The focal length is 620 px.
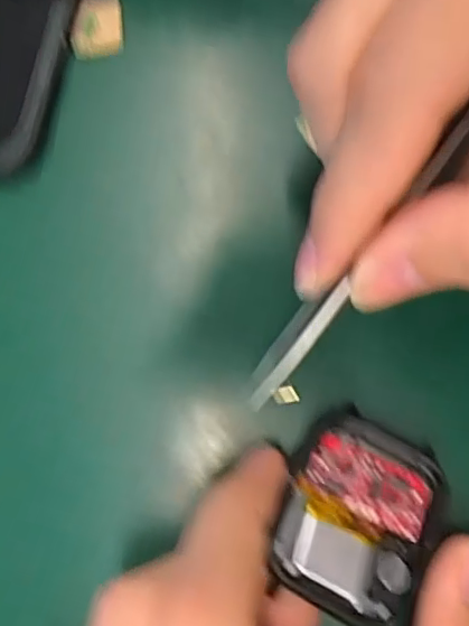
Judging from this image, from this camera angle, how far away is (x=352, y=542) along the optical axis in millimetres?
159

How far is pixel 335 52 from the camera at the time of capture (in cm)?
12.3

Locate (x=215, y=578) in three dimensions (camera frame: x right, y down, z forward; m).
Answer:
(-0.004, 0.049, 0.123)

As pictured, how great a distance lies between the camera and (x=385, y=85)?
0.383 feet

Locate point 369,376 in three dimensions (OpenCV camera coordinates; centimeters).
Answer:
(3.9, 1.8, 18.1)

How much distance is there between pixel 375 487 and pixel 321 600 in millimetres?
29

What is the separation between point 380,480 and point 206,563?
0.190ft

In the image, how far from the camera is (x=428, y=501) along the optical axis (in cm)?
16.5

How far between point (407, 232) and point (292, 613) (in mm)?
95

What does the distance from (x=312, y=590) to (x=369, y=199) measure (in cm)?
9.2

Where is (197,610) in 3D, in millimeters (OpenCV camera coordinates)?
(-7, 53, 118)

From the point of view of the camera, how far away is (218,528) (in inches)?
5.28

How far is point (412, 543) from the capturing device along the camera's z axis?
0.532 ft

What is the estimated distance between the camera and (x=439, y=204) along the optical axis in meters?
0.127

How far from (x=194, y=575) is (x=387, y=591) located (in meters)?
0.057

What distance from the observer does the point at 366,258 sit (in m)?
0.135

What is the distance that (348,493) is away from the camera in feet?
0.531

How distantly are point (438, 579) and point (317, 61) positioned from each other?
12.0 cm
